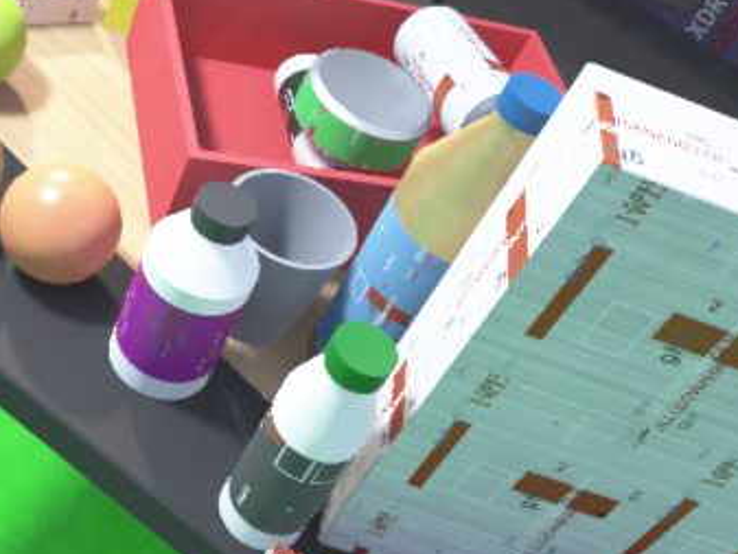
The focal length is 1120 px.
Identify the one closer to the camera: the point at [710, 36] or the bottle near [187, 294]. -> bottle near [187, 294]
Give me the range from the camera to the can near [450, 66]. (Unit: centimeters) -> 72.5
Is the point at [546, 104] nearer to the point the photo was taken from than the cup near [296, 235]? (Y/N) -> Y
